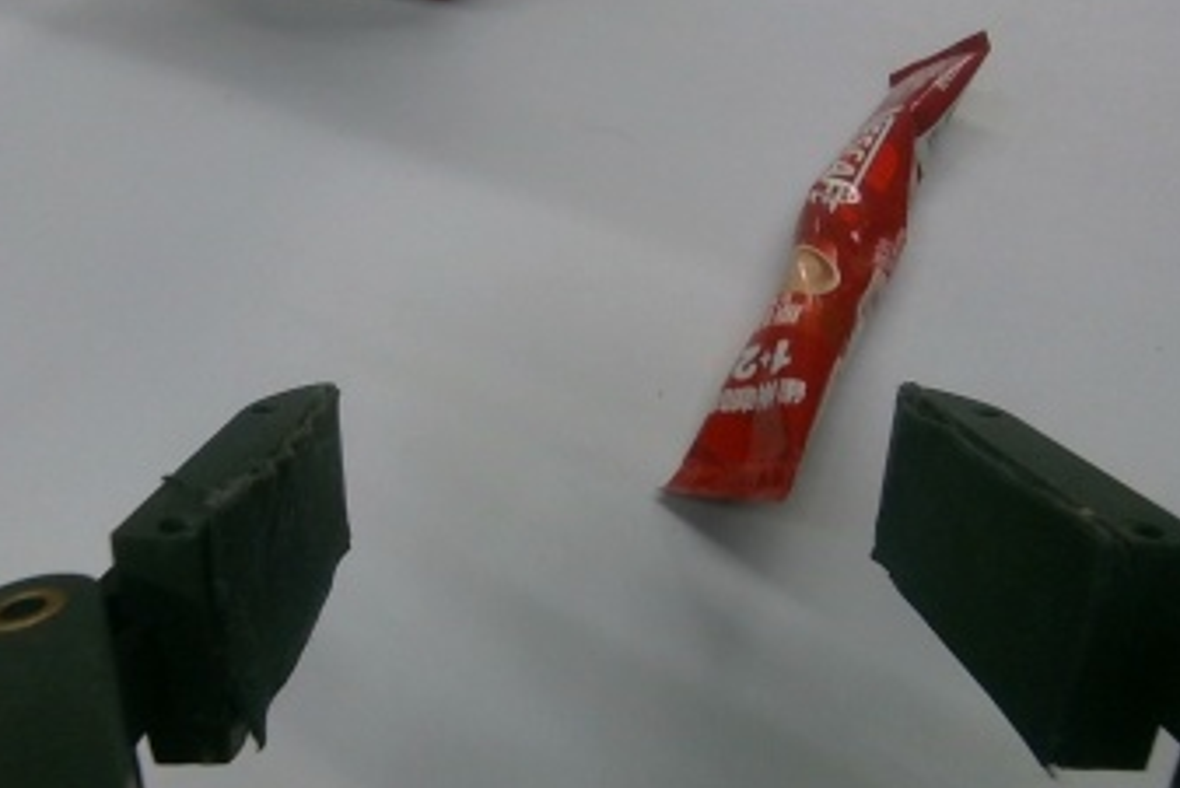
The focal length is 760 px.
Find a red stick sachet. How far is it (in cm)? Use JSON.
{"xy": [740, 464], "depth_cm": 13.5}
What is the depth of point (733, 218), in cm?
18.6
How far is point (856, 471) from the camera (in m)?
0.146
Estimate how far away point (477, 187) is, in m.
0.195
